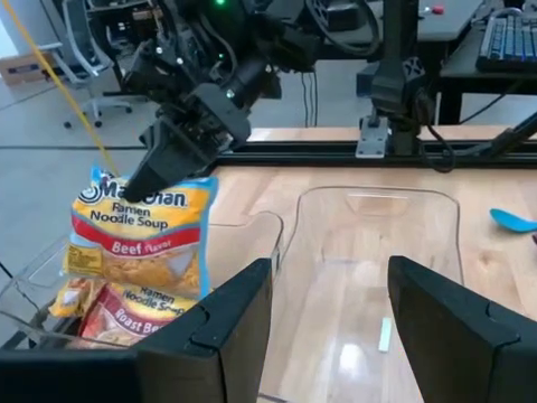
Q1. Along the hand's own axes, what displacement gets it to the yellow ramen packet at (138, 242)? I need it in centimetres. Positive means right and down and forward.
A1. (-15.6, 9.2, 20.6)

